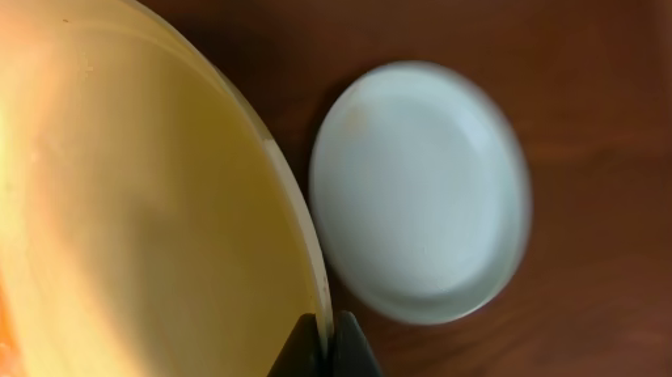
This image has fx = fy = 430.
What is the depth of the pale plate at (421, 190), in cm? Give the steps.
Physical span ~ 19.3 cm
Edges: (378, 68), (461, 317)
Span in the image = sqrt((461 - 378)**2 + (317 - 68)**2) = 262 px
Depth = focal length * physical span / span in the image = 430 * 19.3 / 262 = 31.7 cm
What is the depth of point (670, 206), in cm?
45.9
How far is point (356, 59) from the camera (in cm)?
32.6
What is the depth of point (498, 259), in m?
0.339
